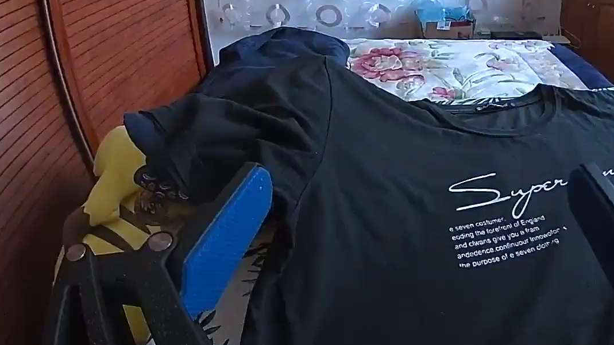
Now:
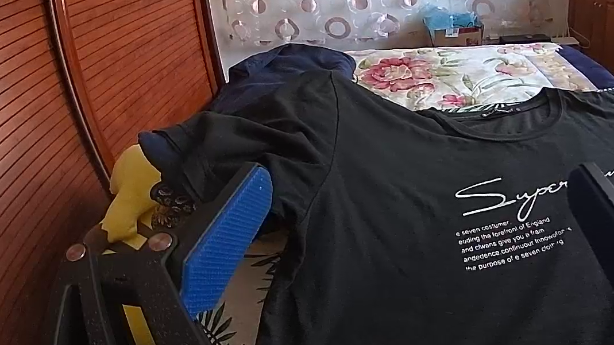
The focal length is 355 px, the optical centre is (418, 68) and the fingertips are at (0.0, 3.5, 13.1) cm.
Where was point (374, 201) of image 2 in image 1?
[365, 193]
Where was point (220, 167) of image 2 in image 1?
[208, 153]
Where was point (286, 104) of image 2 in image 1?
[278, 89]
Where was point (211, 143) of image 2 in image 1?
[199, 128]
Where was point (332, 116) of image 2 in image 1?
[326, 103]
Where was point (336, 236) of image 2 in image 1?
[326, 229]
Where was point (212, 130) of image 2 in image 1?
[201, 114]
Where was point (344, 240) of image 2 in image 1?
[334, 233]
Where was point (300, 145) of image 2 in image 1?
[292, 132]
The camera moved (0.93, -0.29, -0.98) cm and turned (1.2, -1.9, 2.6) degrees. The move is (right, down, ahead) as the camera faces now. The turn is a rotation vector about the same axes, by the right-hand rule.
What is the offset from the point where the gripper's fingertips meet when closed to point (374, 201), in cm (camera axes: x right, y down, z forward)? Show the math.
Same point in image 1: (365, 193)
Lens distortion: small
With the camera's turn undone = (365, 193) rotated by (-1.2, 1.9, -2.6) degrees = (383, 203)
Disparity in x = 383 - 374 = 9 px, too small to triangulate
Estimated depth ≈ 31.7 cm
Right of the camera ≈ -4.2 cm
Down from the camera ≈ 12.6 cm
Offset = (right, down, depth) - fingertips = (-4.2, 12.6, 31.7) - (0.0, 3.5, 13.1) = (-4.2, 9.1, 18.6) cm
Between the fingers? no
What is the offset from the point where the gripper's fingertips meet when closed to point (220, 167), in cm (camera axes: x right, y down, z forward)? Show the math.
Same point in image 1: (208, 153)
Lens distortion: too large to triangulate
Estimated depth ≈ 23.7 cm
Right of the camera ≈ -15.3 cm
Down from the camera ≈ 7.7 cm
Offset = (right, down, depth) - fingertips = (-15.3, 7.7, 23.7) - (0.0, 3.5, 13.1) = (-15.3, 4.2, 10.6) cm
Between the fingers? no
